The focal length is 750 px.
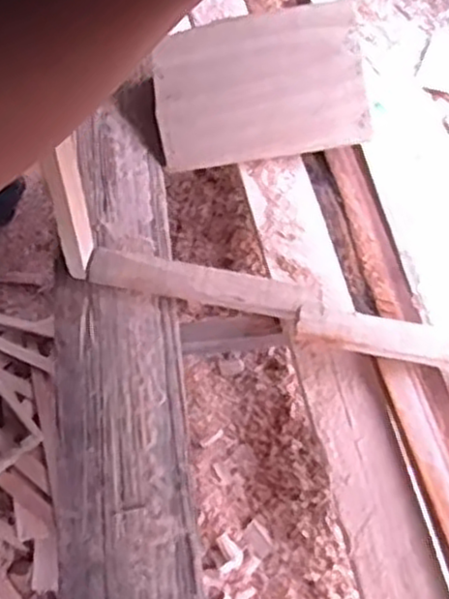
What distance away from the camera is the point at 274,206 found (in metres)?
0.996

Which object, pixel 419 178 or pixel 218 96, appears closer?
pixel 218 96

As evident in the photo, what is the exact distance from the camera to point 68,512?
0.818 m

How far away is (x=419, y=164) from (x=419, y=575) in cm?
159.6

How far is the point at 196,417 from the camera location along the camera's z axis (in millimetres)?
1294

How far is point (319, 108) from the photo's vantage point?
1.002 m

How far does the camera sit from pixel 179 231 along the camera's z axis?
4.482 ft

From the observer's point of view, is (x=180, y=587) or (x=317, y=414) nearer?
(x=180, y=587)

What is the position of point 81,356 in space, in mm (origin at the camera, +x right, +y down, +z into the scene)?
(-171, 68, 891)

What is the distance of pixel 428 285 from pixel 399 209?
264mm

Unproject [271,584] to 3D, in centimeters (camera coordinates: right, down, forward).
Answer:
(7.4, 45.1, 120.9)

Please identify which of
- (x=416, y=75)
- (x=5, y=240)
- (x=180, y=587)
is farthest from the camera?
(x=416, y=75)

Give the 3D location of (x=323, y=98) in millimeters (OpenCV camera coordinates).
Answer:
(132, -269, 1000)

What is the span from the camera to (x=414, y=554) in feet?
2.715

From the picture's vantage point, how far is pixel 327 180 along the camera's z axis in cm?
104.2

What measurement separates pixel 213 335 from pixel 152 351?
9.4cm

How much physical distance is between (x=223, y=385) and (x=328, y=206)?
0.414m

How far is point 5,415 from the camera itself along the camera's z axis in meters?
1.461

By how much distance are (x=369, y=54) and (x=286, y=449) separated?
1.558m

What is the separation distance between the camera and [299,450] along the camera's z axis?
119.3 cm

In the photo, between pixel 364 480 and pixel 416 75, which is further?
pixel 416 75

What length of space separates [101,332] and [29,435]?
0.613 m

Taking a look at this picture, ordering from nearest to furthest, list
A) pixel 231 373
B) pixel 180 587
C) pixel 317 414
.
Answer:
pixel 180 587 → pixel 317 414 → pixel 231 373
